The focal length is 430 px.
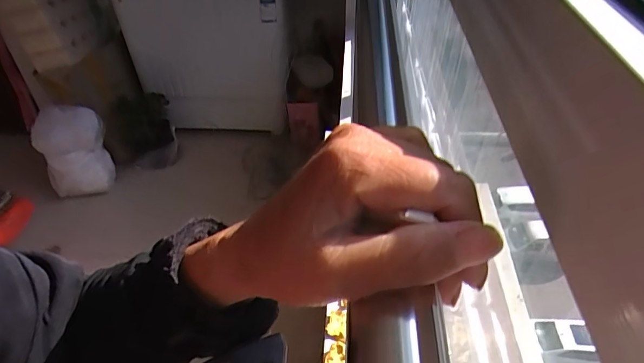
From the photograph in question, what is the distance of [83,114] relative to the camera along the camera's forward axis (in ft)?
5.42

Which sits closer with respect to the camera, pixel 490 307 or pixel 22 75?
pixel 490 307

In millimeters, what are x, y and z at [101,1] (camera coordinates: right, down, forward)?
(-898, -733, 1760)

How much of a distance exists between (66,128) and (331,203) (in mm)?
1730

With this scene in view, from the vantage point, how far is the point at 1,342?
0.25 m

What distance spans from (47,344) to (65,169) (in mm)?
1585

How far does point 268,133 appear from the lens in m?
1.79

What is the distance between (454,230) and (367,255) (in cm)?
3.1

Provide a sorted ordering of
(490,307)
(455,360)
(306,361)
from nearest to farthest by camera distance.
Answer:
1. (490,307)
2. (455,360)
3. (306,361)

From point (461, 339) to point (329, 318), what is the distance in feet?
0.69

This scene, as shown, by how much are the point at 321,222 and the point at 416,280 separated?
0.04 m

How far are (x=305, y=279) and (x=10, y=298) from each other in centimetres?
19.8

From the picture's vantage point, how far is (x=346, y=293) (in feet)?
0.53

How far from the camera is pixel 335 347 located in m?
0.67

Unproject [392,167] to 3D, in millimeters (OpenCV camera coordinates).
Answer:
(25, -5, 156)

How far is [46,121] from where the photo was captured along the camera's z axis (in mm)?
1584

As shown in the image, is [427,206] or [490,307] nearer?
[427,206]

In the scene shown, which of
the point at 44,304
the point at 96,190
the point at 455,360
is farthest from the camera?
the point at 96,190

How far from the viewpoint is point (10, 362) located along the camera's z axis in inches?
9.88

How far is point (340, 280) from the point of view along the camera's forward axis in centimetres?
15.7

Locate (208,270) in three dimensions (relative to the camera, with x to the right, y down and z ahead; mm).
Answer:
(-57, 44, 214)

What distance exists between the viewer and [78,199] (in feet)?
5.64

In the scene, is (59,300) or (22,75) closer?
(59,300)
